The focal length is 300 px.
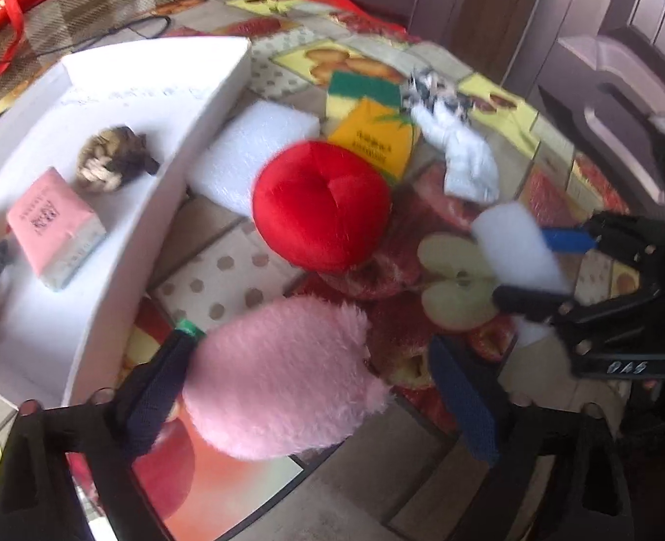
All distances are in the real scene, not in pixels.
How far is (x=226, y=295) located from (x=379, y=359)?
83 millimetres

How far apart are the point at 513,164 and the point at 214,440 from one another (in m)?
0.301

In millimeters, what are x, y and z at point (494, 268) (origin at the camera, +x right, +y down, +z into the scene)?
(101, 0, 170)

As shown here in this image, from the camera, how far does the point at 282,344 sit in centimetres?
9.9

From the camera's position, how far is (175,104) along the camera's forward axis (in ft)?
0.670

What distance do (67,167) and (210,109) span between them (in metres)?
0.134

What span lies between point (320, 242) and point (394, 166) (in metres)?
0.083

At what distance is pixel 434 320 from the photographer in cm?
15.9

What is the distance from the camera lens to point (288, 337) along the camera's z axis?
10.0 cm

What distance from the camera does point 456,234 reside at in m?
0.186

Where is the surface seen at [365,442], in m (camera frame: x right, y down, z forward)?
(0.017, 0.082, 0.128)

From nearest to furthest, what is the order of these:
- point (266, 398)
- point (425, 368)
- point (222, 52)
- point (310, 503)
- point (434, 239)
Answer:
1. point (266, 398)
2. point (310, 503)
3. point (425, 368)
4. point (434, 239)
5. point (222, 52)

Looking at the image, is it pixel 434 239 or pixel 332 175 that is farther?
pixel 434 239

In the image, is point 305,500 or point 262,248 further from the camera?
point 262,248

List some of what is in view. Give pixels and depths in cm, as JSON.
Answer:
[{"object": "pink wrapped packet", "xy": [56, 226], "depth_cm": 11.2}, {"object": "brown woven knot", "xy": [115, 157], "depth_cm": 14.9}, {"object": "white tray", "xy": [127, 249], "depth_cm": 11.0}, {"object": "pink plush ball", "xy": [282, 380], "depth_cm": 9.3}]

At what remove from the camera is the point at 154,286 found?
142 millimetres

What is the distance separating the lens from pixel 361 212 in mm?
130

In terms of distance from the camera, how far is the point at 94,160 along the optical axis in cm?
14.3
